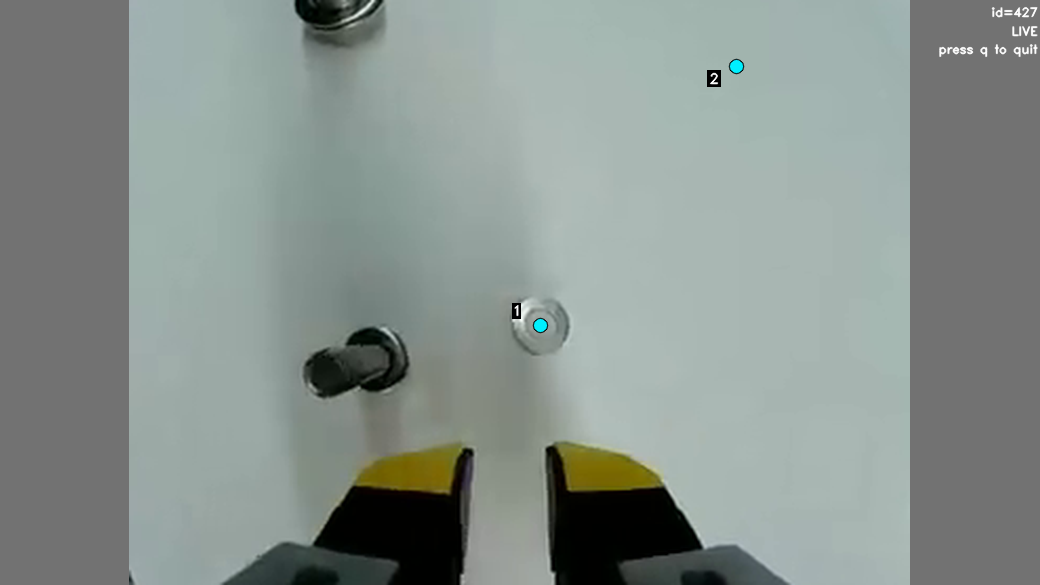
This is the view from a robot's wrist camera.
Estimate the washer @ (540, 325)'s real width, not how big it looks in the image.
Something like 0.019 m.
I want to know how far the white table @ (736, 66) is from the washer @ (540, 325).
0.150 m or so.
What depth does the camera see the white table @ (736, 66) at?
It's about 0.172 m away.
